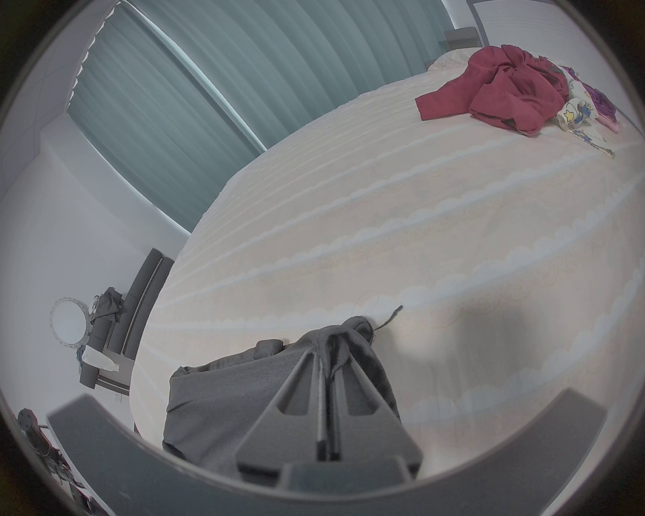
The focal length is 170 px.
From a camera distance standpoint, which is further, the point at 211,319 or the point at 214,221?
the point at 214,221

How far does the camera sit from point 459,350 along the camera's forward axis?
82 millimetres

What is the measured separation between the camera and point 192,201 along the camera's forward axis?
1.62 m

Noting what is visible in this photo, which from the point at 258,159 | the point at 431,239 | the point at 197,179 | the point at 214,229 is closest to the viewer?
the point at 431,239

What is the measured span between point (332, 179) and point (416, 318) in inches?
9.78

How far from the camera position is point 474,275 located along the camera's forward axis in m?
0.10

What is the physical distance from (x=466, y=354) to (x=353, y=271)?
109mm

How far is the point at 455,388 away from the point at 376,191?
0.682 ft

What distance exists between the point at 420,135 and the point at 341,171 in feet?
0.49

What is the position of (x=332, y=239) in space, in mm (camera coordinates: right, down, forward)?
(12, -21, 196)

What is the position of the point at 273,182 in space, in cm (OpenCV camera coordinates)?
(-13.6, -21.0, 45.2)

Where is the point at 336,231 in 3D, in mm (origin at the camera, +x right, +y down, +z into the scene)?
(17, -31, 200)

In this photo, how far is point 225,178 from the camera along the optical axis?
1457 millimetres

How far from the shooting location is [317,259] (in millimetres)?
191

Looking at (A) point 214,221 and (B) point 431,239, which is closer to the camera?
(B) point 431,239

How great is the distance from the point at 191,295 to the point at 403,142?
0.52m

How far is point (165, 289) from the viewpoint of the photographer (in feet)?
1.82

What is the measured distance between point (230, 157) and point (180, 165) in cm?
55.6

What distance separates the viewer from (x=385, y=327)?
0.381ft

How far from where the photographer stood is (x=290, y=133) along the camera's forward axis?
1.18m

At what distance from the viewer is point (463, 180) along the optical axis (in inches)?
5.61

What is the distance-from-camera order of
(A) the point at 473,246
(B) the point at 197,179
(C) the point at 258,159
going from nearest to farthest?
(A) the point at 473,246, (C) the point at 258,159, (B) the point at 197,179

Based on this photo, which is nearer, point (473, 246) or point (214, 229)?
point (473, 246)
